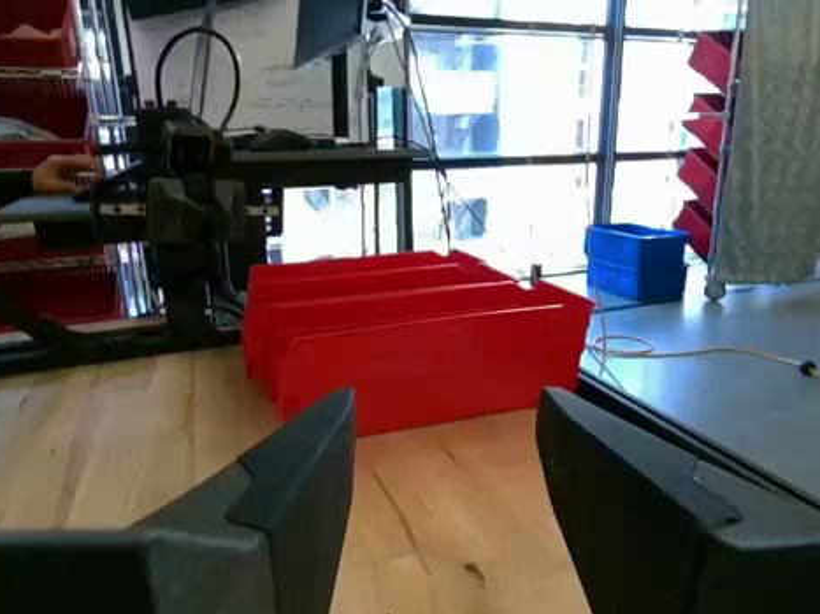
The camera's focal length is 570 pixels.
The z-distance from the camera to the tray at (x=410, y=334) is 449 mm.
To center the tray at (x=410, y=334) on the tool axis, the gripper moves 3 mm left and 115 mm down.
